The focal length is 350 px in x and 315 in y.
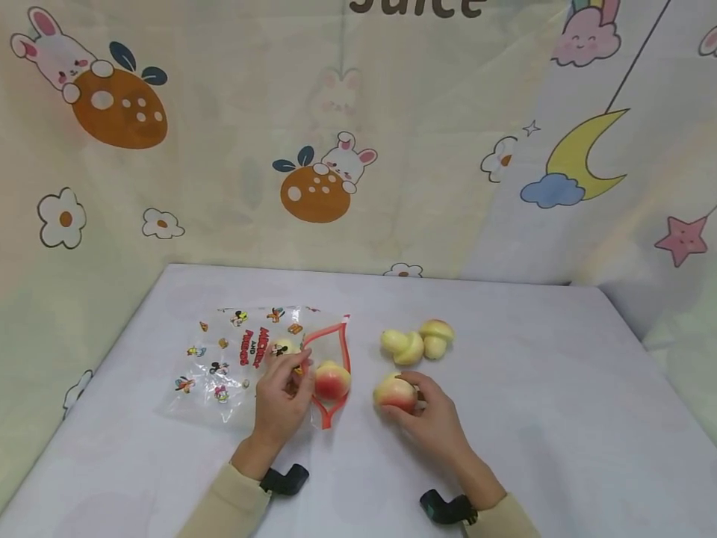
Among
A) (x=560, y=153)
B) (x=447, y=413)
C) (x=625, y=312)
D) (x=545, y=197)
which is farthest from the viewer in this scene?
(x=625, y=312)

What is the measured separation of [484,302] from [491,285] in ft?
0.32

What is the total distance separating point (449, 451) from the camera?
449mm

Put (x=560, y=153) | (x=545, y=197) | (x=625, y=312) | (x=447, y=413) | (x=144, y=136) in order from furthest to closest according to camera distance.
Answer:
(x=625, y=312) > (x=545, y=197) > (x=560, y=153) > (x=144, y=136) > (x=447, y=413)

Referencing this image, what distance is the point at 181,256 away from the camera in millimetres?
775

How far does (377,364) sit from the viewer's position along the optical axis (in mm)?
615

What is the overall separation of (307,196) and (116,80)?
34.1 centimetres

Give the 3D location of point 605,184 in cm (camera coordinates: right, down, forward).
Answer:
(44.8, -17.1, 66.3)

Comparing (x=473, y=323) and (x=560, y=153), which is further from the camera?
(x=473, y=323)

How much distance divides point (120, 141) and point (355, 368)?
1.869ft

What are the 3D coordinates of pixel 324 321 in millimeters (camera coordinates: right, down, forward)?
(-58, 99, 593)

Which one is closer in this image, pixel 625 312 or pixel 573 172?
pixel 573 172

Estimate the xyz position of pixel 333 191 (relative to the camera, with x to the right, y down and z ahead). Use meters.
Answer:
(-0.047, -0.158, 0.639)

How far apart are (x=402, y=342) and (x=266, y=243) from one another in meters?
0.37

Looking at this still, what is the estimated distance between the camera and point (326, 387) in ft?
1.72

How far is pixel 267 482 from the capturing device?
0.44 m

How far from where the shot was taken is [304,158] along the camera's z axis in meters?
0.60

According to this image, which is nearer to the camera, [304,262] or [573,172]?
[573,172]

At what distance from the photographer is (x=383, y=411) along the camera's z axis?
513mm

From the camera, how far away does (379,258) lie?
2.549 feet

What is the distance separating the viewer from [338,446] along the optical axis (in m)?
0.51

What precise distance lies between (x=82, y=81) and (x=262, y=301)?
0.48 metres

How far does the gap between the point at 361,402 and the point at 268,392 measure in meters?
0.19
